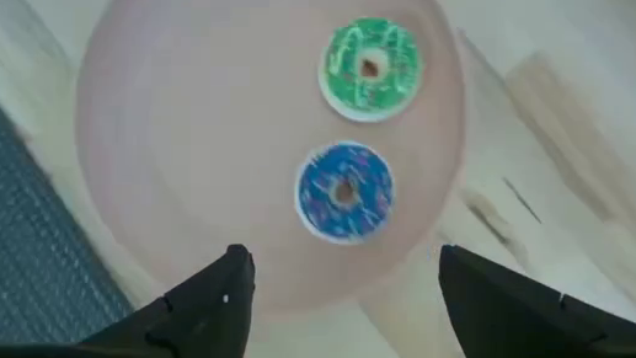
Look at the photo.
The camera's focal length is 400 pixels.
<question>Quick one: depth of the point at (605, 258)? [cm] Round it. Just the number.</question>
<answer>20</answer>
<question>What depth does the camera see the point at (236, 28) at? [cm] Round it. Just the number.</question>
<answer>21</answer>
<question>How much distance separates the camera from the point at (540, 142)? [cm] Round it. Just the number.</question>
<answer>20</answer>
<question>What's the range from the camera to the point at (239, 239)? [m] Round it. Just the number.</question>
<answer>0.21</answer>
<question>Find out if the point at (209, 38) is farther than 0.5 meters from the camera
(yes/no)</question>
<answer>No.</answer>
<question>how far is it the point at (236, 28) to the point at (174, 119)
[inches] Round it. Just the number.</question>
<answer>2</answer>
